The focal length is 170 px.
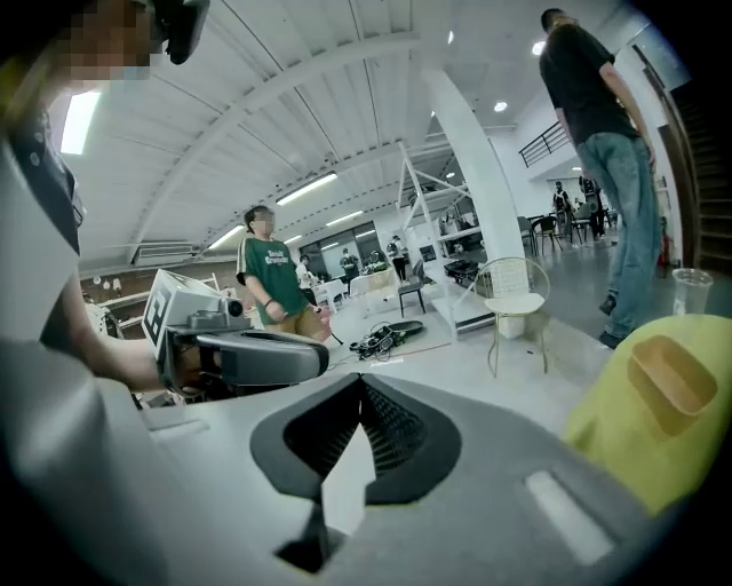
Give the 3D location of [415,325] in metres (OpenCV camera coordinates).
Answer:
(0.639, 0.455, 2.000)

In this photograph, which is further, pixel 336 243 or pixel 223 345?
pixel 336 243

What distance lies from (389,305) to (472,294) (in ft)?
5.979

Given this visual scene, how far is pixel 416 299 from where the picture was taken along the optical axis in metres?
3.290

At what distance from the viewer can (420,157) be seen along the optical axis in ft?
4.616

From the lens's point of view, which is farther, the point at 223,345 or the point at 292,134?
the point at 292,134

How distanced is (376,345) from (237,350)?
1829mm

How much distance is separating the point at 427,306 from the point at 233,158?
3582 mm

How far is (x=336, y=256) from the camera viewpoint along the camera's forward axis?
4927 mm

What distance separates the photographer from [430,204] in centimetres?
178.3

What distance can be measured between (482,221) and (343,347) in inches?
83.69

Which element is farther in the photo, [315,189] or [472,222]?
[472,222]

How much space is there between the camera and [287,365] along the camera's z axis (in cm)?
10.8

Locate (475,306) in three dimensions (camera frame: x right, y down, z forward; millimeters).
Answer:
(1278, 209, 1753)

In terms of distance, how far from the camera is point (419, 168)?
165.5 cm

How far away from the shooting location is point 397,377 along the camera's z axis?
1346mm

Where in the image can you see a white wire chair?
[511, 301]

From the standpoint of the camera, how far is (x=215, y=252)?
3932mm
